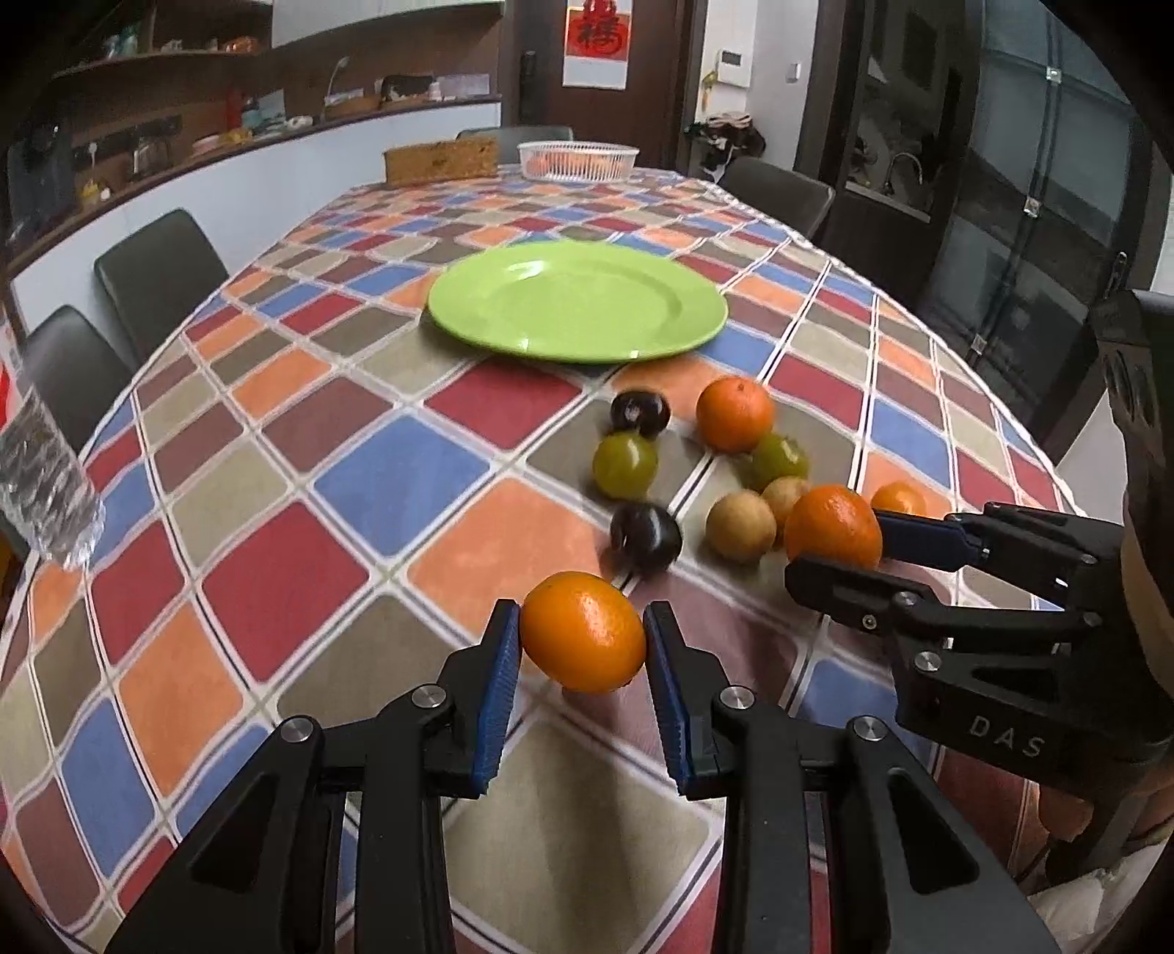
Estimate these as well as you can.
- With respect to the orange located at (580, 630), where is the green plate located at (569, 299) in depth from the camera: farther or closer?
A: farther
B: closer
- A
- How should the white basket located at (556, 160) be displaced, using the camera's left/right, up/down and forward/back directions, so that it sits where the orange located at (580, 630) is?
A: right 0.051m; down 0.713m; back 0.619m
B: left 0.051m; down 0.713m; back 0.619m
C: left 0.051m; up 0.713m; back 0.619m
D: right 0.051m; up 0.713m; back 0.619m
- A
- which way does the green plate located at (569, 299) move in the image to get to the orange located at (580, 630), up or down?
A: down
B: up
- A
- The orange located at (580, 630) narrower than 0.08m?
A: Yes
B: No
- A
